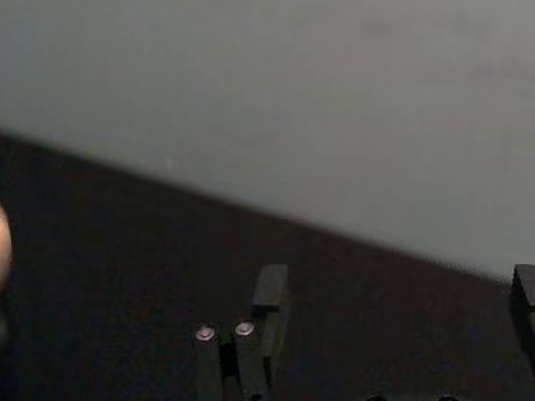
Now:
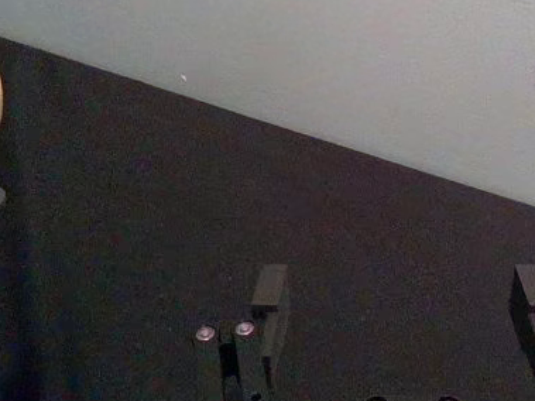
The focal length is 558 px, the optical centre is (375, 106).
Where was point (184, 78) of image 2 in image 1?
[168, 164]
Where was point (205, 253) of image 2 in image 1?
[188, 345]
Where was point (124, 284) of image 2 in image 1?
[108, 383]
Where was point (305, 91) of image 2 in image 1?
[286, 173]
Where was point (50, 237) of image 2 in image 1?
[34, 337]
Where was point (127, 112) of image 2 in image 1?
[112, 201]
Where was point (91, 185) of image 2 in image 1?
[76, 280]
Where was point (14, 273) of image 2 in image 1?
out of view
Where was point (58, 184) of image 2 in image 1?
[44, 280]
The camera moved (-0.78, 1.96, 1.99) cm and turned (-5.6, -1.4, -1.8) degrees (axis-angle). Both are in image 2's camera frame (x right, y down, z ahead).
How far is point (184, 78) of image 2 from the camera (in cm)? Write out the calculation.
Same point in image 1: (168, 164)
Lens distortion: small
With the camera's turn undone = (168, 164) rotated by (5.6, 1.4, 1.8) degrees = (183, 103)
Shift in y = 103 - 78 = 25 px
Pixels from centre = 103 - 106 = -3 px
Depth = (focal length · move down - pixels from centre · move ahead) / shift = (558 · 1.96 - (-3) · 1.99) / 25 = (1093.68 - (-5.97)) / 25 = 1099.65 / 25 = 44.0 cm
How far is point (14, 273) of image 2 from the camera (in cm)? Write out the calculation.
Same point in image 1: out of view, so can't triangulate
Depth by eye ≈ 26.7 cm
